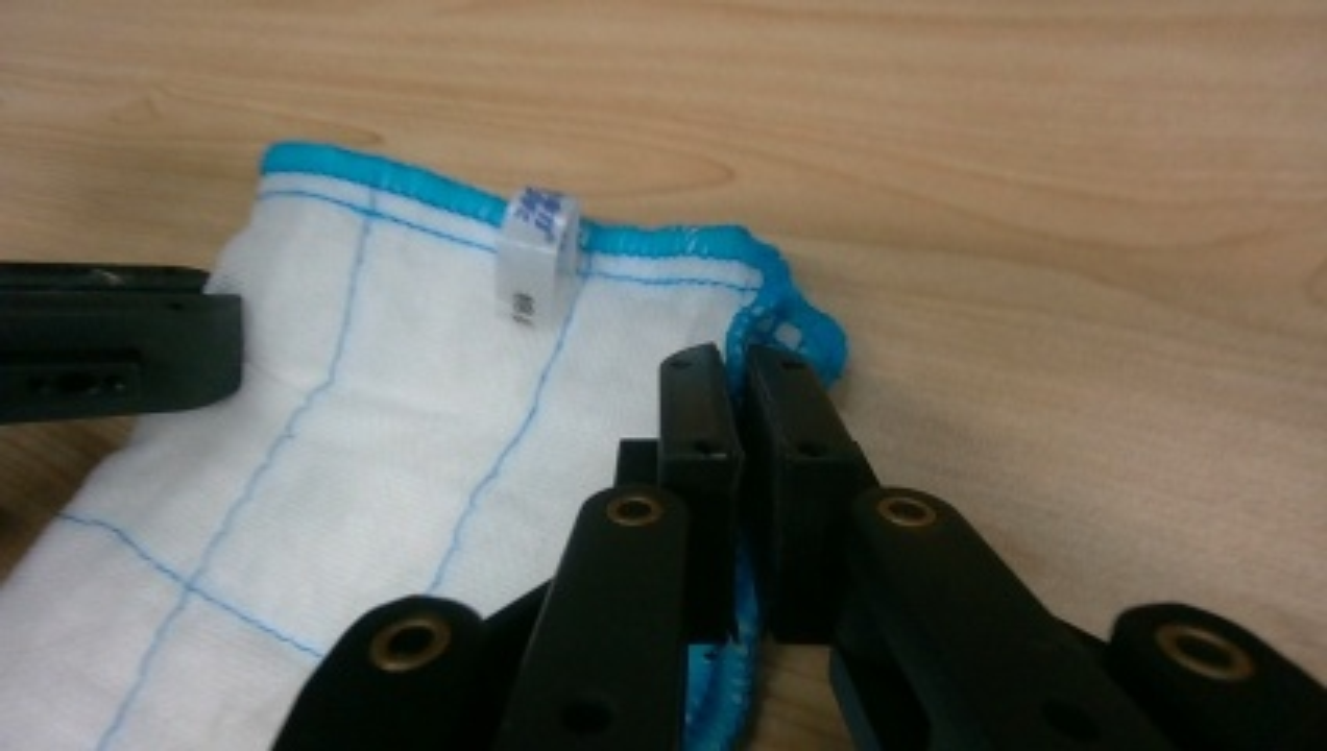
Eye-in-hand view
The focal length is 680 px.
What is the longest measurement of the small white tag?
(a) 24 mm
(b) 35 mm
(a) 24 mm
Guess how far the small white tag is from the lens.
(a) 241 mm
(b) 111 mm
(b) 111 mm
